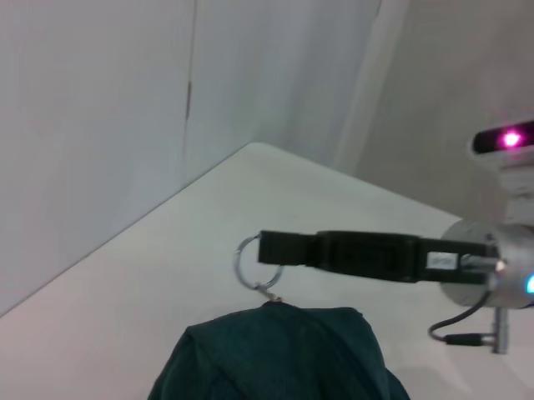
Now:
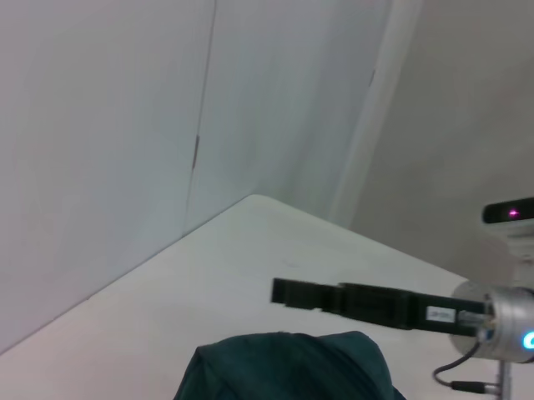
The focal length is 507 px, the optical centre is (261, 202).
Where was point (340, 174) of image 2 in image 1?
[343, 118]
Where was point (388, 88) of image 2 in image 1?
[395, 25]
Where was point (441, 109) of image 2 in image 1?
[450, 46]
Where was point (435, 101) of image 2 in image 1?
[445, 37]
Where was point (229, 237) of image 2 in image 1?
[227, 187]
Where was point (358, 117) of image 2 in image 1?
[362, 56]
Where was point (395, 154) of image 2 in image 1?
[402, 95]
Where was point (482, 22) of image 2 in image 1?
out of view
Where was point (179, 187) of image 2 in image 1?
[173, 137]
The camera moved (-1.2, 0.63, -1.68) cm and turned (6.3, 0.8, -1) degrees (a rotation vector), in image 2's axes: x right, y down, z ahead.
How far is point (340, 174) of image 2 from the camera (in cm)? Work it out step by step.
Match in image 1: (343, 118)
Lens distortion: small
Corrected for the turn = (343, 118) rotated by (-6.3, -0.8, 1) degrees = (336, 176)
Shift in x = 336 - 340 = -4 px, too small to triangulate
Depth by eye ~ 127.7 cm
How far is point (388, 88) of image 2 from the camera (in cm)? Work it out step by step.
Match in image 1: (395, 25)
Lens distortion: small
Corrected for the turn = (395, 25) rotated by (-6.3, -0.8, 1) degrees = (386, 88)
Shift in x = 386 - 388 = -2 px, too small to triangulate
Depth by eye ~ 135.2 cm
